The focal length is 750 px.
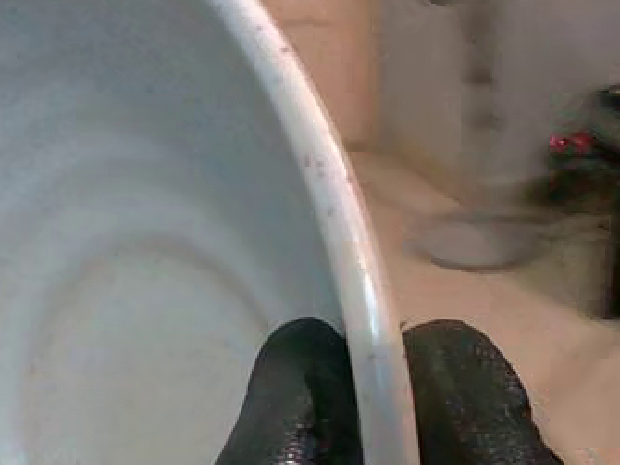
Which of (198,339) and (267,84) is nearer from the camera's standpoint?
(267,84)

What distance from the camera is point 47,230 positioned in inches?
5.16

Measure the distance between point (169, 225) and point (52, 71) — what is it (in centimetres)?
3.0

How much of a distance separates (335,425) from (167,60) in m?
0.057

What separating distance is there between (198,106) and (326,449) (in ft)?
0.179

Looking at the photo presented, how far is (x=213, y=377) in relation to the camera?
11.3 centimetres

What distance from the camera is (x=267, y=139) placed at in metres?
0.090

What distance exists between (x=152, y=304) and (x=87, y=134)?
29mm

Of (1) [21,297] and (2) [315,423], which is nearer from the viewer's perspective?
(2) [315,423]

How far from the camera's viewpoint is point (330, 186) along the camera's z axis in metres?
0.066

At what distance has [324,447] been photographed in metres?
0.063

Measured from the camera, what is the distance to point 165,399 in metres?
0.118

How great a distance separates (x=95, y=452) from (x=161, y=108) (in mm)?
61

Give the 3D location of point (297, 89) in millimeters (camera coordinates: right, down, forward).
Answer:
(-1, -12, 67)

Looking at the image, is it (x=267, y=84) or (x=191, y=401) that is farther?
(x=191, y=401)

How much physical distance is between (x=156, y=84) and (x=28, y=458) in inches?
2.95

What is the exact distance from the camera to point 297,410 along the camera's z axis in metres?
0.066

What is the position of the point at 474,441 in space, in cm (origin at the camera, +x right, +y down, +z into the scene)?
(1.4, 1.8, 6.3)

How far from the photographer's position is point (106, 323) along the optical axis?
126 mm

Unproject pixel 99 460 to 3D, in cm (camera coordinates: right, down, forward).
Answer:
(-3.7, 3.9, 12.6)

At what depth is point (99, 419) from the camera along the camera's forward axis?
127 millimetres
